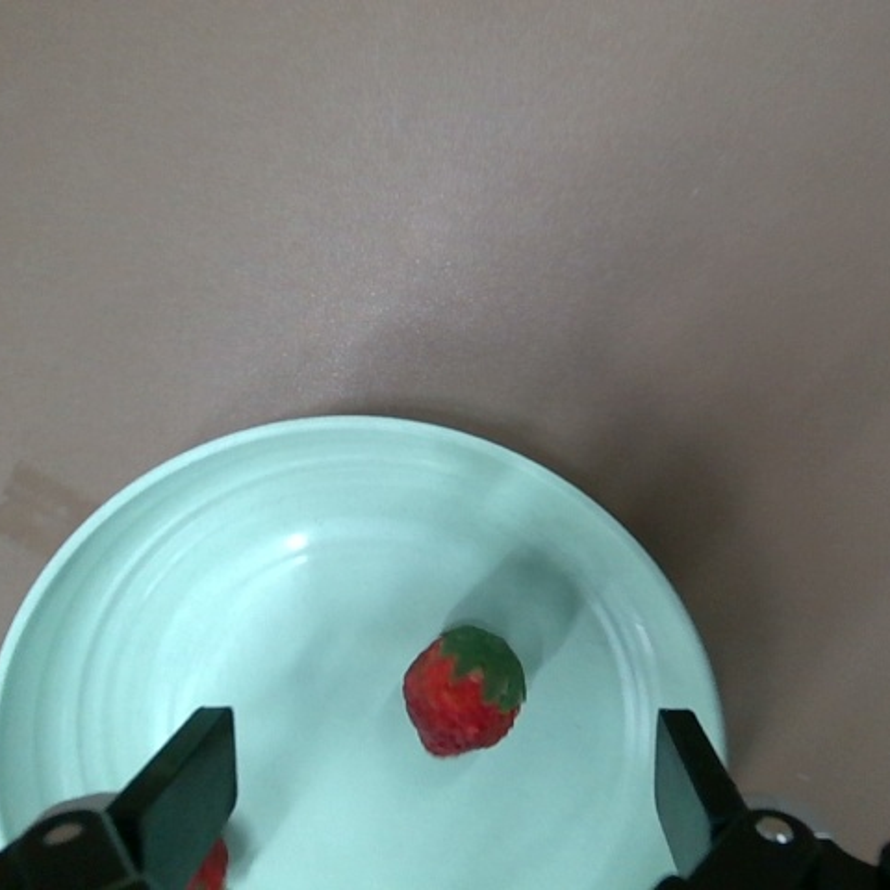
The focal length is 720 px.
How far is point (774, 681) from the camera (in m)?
0.217
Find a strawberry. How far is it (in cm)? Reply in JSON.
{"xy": [464, 690], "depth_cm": 18.4}
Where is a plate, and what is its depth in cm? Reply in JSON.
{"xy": [266, 594], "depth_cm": 20.7}
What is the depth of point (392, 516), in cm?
20.3
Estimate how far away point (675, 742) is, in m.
0.134
